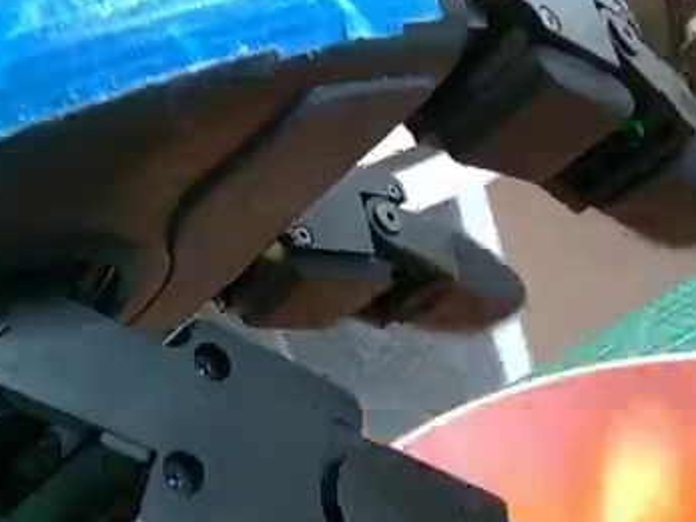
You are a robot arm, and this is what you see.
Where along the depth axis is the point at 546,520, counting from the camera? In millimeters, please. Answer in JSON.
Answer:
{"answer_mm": 242}
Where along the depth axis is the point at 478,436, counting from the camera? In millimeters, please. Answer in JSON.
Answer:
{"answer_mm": 244}
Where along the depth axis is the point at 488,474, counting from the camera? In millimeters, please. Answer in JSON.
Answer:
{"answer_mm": 243}
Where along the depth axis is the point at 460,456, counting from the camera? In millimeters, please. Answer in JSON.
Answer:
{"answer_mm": 243}
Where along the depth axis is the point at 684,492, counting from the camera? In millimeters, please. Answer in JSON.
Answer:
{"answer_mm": 231}
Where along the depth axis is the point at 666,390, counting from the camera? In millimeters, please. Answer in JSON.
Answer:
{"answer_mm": 235}
